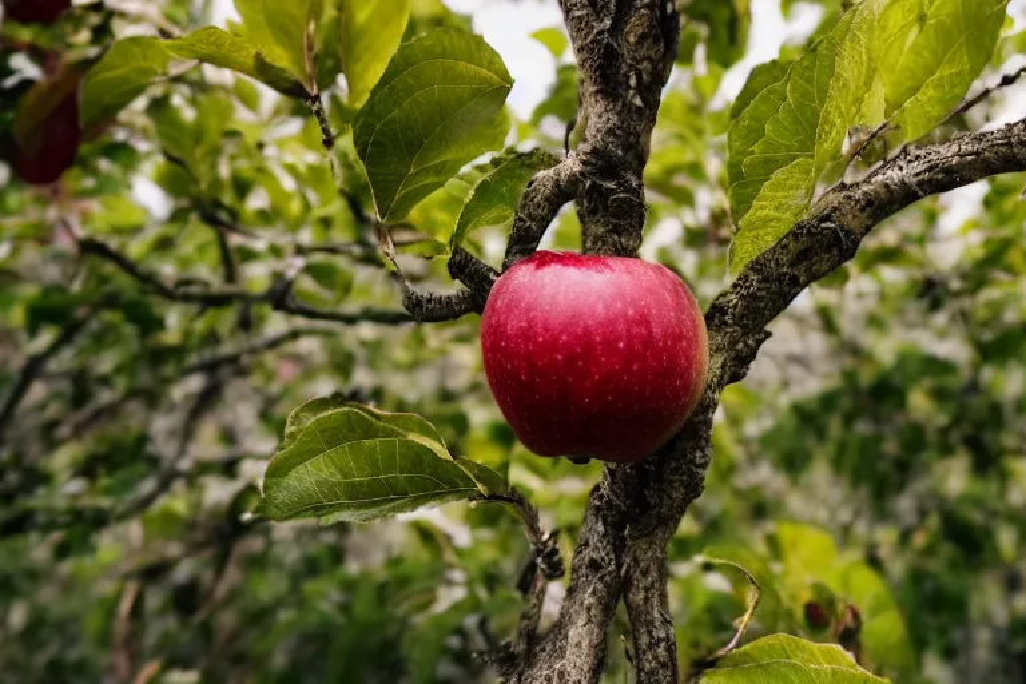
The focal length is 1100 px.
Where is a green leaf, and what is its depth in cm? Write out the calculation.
Position in the image: (365, 466)
Edge pixels: (269, 464), (501, 477)
Size in the image = sqrt((501 - 269)^2 + (477 - 464)^2) = 232 px
Physical size: about 6.8 cm
Depth = focal length * physical size / size in the image = 1100 * 6.8 / 232 = 32.2 cm
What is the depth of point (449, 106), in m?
0.346
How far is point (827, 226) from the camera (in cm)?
33.3
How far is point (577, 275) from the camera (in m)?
0.322
